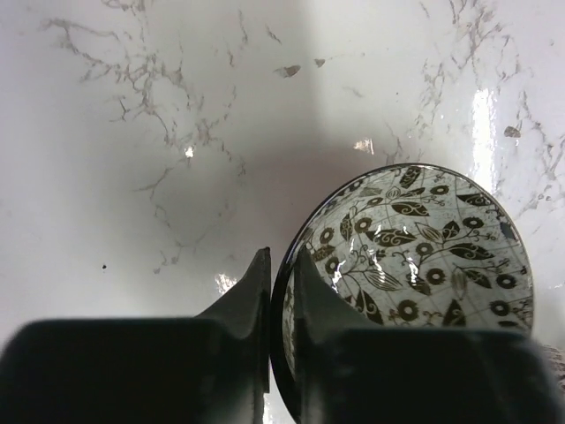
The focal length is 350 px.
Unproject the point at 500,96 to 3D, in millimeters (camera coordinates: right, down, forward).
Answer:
(111, -61, 180)

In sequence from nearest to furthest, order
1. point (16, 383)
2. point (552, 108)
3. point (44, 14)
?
point (16, 383) → point (44, 14) → point (552, 108)

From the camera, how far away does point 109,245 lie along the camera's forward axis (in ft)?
0.532

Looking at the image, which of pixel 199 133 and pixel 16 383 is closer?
pixel 16 383

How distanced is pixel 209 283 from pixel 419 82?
14.5 centimetres

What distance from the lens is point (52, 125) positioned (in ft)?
0.477

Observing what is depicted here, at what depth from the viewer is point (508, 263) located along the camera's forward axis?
0.155 meters

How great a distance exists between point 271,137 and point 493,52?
12.1cm

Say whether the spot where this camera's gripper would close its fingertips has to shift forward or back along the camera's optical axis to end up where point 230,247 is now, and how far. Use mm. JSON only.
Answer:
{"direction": "forward", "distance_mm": 24}

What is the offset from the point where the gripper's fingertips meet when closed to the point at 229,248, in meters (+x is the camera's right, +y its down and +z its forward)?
(-0.027, -0.001, 0.024)

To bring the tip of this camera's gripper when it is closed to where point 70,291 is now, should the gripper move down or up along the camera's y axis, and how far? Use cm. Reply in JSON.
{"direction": "down", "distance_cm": 1.9}

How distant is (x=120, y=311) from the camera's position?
17.1cm

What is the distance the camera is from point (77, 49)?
14.0cm

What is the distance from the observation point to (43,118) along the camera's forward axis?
144 mm

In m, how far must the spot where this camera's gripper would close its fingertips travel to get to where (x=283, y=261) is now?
0.023

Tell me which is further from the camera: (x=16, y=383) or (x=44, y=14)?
(x=44, y=14)

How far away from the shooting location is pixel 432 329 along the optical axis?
1.34 inches

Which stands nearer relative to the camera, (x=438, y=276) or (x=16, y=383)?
(x=16, y=383)

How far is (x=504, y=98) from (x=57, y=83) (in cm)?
21.3

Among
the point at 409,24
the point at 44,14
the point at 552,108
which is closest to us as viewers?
the point at 44,14

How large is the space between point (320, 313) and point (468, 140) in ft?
0.489

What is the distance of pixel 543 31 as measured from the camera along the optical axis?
175 mm

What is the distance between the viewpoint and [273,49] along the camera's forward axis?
0.505 feet

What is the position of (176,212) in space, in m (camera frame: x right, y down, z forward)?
(-0.053, 0.000, 0.164)

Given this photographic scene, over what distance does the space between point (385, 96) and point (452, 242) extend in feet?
0.253

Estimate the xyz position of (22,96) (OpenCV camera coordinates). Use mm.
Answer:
(-109, -48, 141)

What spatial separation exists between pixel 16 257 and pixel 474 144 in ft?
0.764
